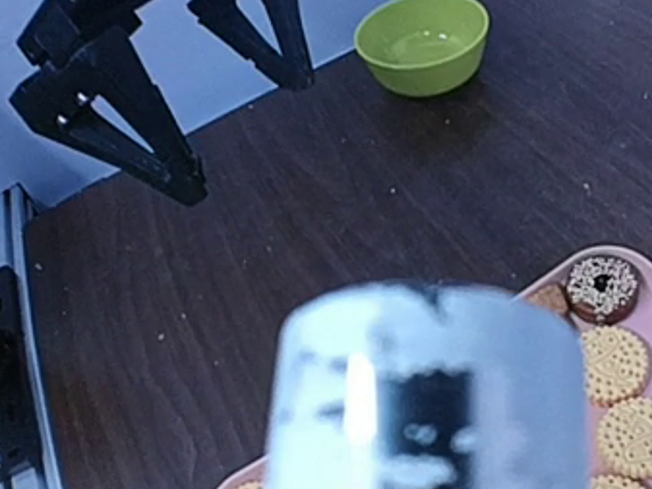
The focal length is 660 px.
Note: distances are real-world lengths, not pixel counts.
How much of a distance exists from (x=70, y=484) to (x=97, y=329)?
0.122 m

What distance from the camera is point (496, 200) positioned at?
1.469 feet

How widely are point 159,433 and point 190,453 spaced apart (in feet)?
0.094

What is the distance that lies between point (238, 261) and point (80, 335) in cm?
13.7

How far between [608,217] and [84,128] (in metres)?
0.329

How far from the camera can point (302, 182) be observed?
0.513 meters

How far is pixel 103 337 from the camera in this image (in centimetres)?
47.0

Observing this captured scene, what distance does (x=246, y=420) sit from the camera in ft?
1.299

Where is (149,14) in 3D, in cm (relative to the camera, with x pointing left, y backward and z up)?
(16.3, -55.2, 20.1)

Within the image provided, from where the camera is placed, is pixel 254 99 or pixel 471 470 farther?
pixel 254 99

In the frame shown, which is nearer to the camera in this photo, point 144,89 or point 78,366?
point 144,89

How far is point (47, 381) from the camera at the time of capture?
45.8cm

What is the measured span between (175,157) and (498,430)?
7.85 inches

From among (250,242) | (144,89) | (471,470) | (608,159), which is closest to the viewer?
(471,470)

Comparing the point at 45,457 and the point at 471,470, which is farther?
the point at 45,457

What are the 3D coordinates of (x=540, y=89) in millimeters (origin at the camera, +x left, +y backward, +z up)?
(-175, -506, 126)

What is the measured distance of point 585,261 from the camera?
0.374 m

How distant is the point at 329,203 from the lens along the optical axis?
0.491m

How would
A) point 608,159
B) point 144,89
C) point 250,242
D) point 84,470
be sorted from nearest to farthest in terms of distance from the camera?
point 144,89
point 84,470
point 608,159
point 250,242

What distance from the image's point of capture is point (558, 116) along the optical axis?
481mm

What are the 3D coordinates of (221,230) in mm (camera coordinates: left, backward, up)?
(81, -504, 10)

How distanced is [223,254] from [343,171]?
11.3 centimetres

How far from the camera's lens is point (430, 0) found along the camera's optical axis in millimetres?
549
